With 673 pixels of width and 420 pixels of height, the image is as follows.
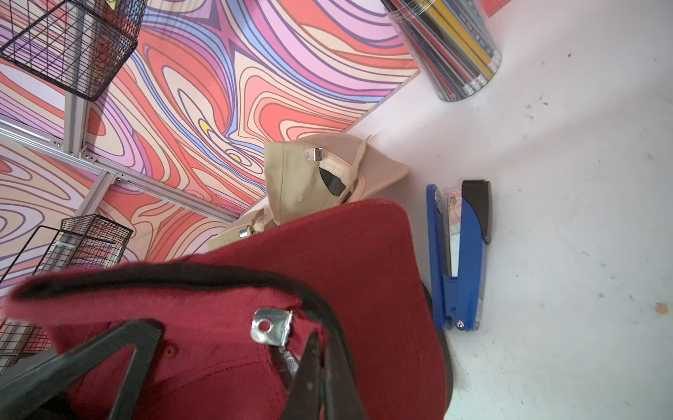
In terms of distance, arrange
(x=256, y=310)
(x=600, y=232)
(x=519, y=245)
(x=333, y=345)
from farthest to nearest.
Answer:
(x=519, y=245)
(x=600, y=232)
(x=256, y=310)
(x=333, y=345)

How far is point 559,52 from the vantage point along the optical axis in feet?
0.882

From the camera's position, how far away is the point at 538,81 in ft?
0.900

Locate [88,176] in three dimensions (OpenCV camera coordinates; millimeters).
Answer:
(-642, -84, 637)

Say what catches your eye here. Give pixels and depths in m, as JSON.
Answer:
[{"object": "blue stapler", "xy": [459, 254], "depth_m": 0.243}]

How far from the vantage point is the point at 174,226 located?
2.443 ft

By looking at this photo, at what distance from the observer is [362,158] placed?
38.7 centimetres

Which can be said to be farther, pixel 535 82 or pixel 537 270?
pixel 535 82

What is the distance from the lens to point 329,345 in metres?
0.083

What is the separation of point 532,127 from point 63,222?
35.51 inches

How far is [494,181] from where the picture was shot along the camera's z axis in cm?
27.0

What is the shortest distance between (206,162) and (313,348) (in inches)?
27.60

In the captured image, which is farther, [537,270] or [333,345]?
[537,270]

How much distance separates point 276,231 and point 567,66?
358 millimetres

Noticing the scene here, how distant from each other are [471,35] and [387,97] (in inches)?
9.00

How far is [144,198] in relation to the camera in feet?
2.337

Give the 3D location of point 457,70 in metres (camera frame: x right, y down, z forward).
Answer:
(0.172, -0.167, 0.304)

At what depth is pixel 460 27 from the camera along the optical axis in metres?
0.268
